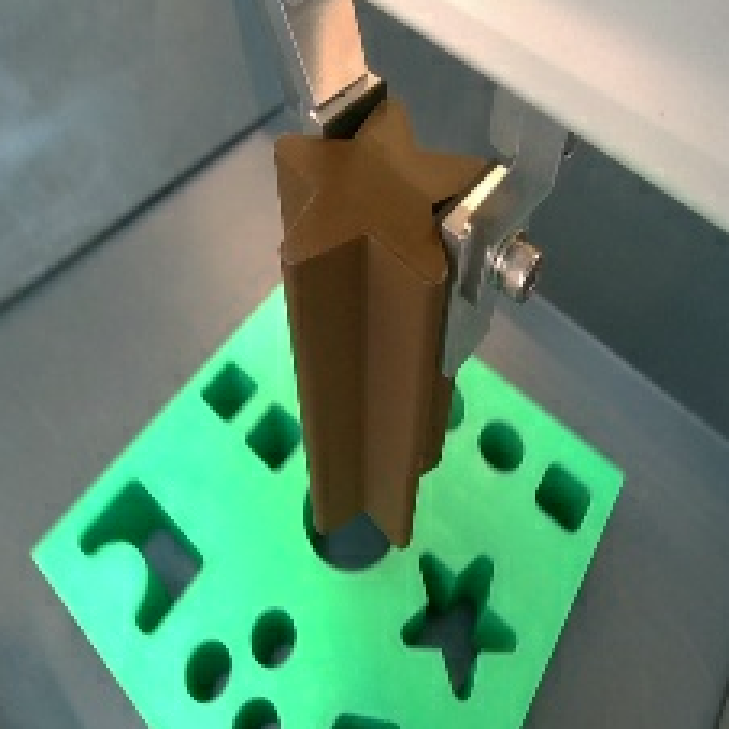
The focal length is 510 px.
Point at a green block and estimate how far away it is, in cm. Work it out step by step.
Pixel: (233, 633)
Edge pixels: (97, 480), (543, 669)
Apparent size = sqrt((543 - 97)**2 + (669 - 480)**2) = 484 px
Physical size ~ 24.4 cm
Distance = focal length * physical size / apparent size = 510 * 24.4 / 484 = 25.7 cm
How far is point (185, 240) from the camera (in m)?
0.434
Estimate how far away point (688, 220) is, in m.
0.316
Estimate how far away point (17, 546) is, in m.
0.310
